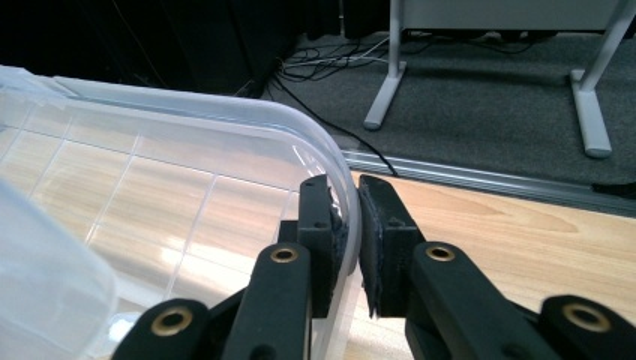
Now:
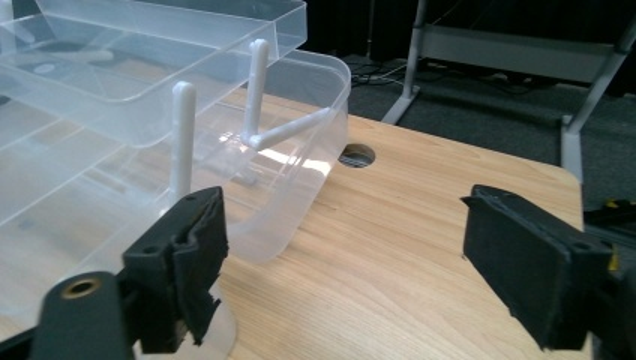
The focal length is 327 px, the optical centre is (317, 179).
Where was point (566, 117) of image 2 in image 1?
[576, 72]
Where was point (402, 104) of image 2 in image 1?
[390, 85]
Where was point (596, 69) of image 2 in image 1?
[609, 14]
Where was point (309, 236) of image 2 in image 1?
out of view
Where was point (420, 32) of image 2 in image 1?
[400, 0]
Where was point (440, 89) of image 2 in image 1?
[428, 60]
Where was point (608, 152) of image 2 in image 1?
[630, 105]
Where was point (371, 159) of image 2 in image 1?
hidden
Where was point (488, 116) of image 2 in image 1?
[487, 84]
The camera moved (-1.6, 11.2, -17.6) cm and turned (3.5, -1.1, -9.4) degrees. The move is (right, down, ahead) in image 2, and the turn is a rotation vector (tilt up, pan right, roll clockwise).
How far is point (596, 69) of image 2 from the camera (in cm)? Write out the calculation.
In image 1: (609, 14)
Lens distortion: small
With the camera's turn undone = (609, 14) rotated by (-3.5, 1.1, 9.4) degrees = (635, 85)
Shift in x = 635 - 596 = 39 px
Pixels from centre = 635 - 317 = 318 px
Depth = (focal length * move right - pixels from centre * move ahead) / shift = (327 * (-1.6) - 318 * (-17.6)) / 39 = (-523.2 - (-5596.8)) / 39 = 5073.6 / 39 = 130.1 cm
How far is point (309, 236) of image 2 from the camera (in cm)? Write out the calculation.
In image 1: out of view, so can't triangulate
Depth ~ 32.8 cm
